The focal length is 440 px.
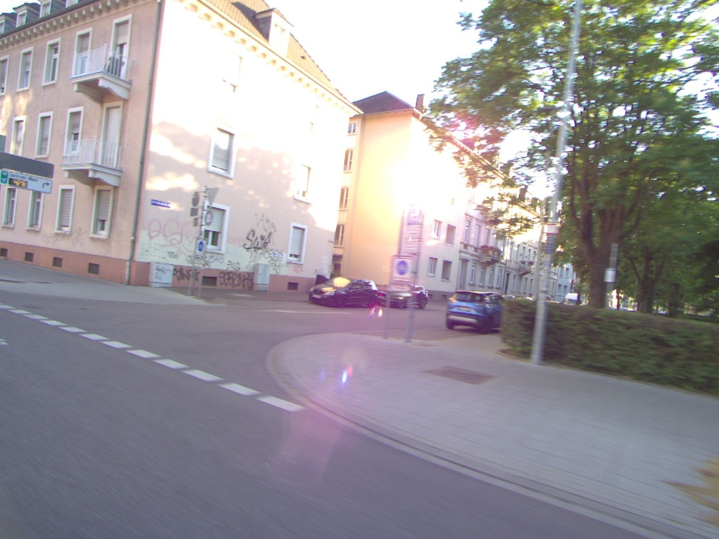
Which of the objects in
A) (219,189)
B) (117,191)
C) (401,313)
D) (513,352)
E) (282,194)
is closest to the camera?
(513,352)

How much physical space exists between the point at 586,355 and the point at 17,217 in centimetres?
2656

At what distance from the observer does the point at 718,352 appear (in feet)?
26.0

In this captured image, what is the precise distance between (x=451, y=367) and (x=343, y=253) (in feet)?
86.0

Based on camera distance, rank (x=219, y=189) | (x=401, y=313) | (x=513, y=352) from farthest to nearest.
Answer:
(x=401, y=313)
(x=219, y=189)
(x=513, y=352)

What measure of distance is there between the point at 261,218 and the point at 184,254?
4597 millimetres

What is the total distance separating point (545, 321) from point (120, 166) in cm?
1731

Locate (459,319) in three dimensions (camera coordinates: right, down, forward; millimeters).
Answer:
(3771, 1802, 16391)

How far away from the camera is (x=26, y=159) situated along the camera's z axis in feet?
76.2

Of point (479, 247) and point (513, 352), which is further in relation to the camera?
point (479, 247)

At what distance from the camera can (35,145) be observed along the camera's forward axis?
2283 cm

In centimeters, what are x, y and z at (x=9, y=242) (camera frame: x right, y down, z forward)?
(-1783, -129, 2377)

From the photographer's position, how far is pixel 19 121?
78.4 ft

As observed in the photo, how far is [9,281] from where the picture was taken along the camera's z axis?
15163 mm

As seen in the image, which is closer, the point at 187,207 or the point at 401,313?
the point at 187,207

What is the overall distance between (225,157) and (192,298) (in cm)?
707

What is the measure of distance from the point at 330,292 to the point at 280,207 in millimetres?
5692

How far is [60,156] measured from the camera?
21420mm

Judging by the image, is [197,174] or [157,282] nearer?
[157,282]

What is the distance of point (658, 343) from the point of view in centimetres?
905

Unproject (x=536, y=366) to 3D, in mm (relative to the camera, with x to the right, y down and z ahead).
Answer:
(3723, 1955, 9070)

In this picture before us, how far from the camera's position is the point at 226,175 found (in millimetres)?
20637

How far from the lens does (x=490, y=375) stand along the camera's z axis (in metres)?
7.86
